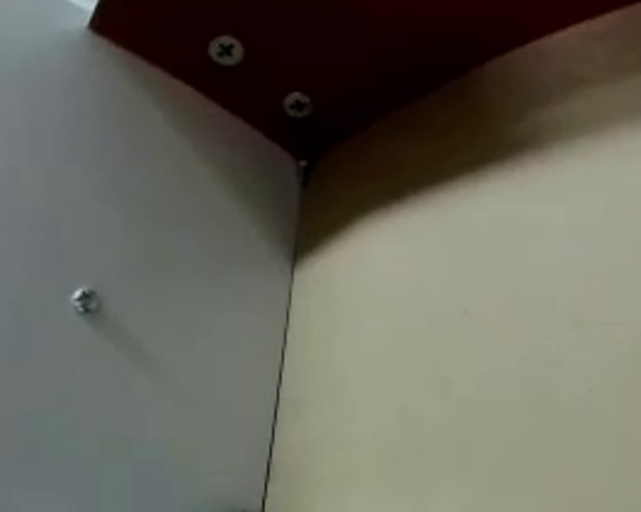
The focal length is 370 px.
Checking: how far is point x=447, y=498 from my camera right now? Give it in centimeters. 7.1 cm
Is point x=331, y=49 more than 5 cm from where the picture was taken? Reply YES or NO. YES
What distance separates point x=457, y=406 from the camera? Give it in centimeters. 8.0 cm
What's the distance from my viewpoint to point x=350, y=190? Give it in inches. 5.4 in
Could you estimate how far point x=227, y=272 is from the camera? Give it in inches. 4.7 in
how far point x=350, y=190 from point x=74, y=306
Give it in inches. 3.9 in
